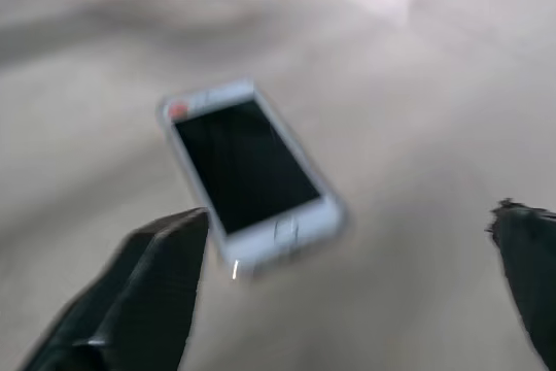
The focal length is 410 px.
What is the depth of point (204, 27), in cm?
29.6
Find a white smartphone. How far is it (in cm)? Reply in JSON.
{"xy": [270, 203], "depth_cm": 19.3}
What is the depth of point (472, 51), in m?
0.28
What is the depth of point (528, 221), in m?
0.09
